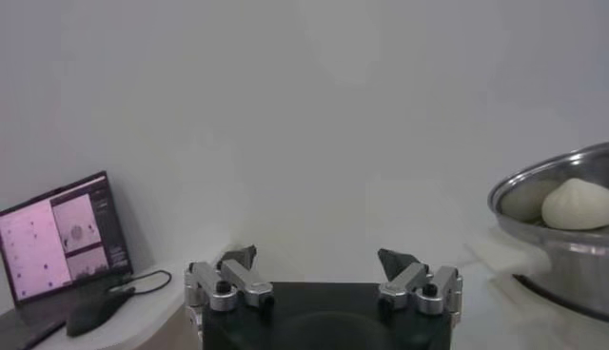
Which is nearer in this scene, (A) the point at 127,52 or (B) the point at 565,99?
(B) the point at 565,99

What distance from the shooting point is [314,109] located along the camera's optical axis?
25.67 inches

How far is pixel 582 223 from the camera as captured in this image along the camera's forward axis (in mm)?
352

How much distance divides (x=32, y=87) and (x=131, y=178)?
12.76 inches

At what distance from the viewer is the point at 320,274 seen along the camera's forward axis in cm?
70.5

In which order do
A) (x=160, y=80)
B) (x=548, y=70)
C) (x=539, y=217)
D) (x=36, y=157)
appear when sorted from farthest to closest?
(x=36, y=157) > (x=160, y=80) > (x=548, y=70) > (x=539, y=217)

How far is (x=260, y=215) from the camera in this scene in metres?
0.705

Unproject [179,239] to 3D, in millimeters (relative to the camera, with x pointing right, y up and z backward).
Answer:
(-302, -150, -743)

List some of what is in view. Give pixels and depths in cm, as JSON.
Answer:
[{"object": "steamer", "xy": [562, 257], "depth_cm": 25.9}, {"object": "laptop", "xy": [63, 238], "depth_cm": 74.3}]

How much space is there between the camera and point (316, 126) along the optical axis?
65.7 centimetres

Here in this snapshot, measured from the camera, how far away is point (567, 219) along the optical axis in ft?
1.206

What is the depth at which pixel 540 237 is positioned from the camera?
0.274 metres

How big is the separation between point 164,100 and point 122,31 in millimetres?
176

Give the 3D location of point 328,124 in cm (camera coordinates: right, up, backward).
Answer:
(4.7, 10.8, -65.2)

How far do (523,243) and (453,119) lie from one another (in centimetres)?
36.9

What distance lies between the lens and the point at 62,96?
733 mm

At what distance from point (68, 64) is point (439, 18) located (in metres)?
0.816
